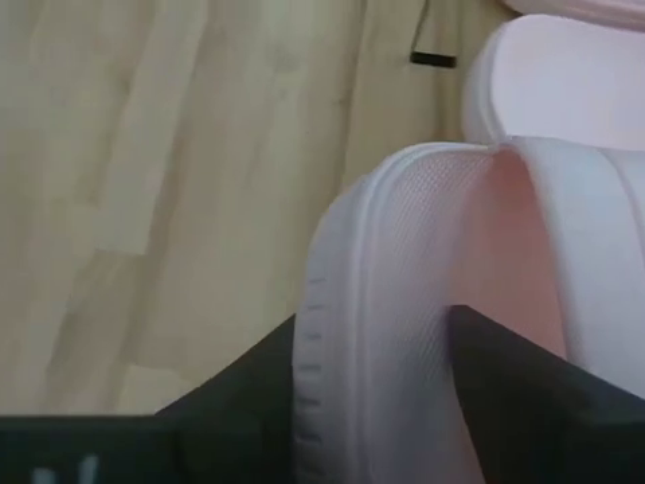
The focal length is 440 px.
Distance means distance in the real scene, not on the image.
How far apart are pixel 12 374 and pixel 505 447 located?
34.3 centimetres

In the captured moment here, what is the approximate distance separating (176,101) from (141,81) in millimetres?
36

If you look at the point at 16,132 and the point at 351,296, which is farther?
the point at 16,132

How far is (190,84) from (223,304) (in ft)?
0.627

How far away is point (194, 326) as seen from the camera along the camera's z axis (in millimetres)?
319

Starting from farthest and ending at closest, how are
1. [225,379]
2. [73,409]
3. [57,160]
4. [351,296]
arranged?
[57,160]
[73,409]
[351,296]
[225,379]

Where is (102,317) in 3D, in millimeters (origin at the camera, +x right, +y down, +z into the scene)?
(-157, 55, 320)

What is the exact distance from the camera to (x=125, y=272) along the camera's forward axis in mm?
330

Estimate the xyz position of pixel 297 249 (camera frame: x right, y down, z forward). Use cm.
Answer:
(-1.9, 0.6, 33.6)

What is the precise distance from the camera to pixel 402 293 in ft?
0.329

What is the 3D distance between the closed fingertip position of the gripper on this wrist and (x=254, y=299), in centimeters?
22.8

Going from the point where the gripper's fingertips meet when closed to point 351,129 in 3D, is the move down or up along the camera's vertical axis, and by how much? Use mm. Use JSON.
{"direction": "up", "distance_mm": 113}

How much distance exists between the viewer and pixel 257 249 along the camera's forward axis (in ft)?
1.101

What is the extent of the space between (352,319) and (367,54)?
0.350 meters

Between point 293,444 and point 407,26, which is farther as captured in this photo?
point 407,26

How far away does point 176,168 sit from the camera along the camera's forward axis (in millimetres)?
353

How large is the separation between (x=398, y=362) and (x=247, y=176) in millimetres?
279

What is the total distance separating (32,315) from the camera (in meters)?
0.320

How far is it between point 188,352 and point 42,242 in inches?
5.52

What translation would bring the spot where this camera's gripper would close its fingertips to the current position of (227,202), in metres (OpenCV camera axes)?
(-0.091, -0.050, 0.238)

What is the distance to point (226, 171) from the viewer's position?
0.353 meters

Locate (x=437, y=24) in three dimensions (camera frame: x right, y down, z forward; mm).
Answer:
(107, -201, 396)

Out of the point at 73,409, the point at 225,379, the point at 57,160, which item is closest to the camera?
the point at 225,379

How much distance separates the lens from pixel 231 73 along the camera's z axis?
379 mm

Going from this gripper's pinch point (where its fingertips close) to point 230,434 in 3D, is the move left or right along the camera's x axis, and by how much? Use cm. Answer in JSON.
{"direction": "left", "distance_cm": 2.7}

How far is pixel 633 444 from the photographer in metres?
0.046

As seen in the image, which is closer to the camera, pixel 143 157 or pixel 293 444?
pixel 293 444
